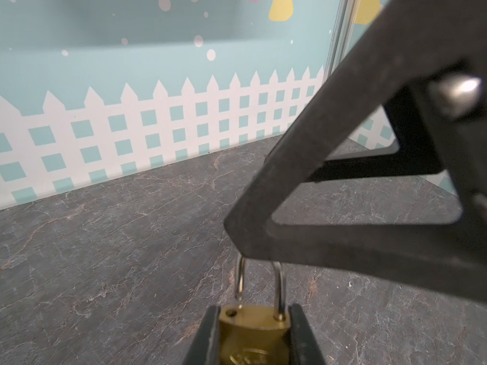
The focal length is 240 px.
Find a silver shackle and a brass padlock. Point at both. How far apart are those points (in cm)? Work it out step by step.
Silver shackle: pixel (279, 310), depth ≈ 8.4 cm
Brass padlock: pixel (255, 326), depth ≈ 8.0 cm
Difference across the image ≈ 0.9 cm
Depth difference = 8.4 - 8.0 = 0.4 cm
Total distance = √(difference across the image² + depth difference²) = √(0.9² + 0.4²) = 1.0 cm
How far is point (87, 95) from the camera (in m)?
0.436
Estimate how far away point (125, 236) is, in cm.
38.0
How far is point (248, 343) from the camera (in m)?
0.075
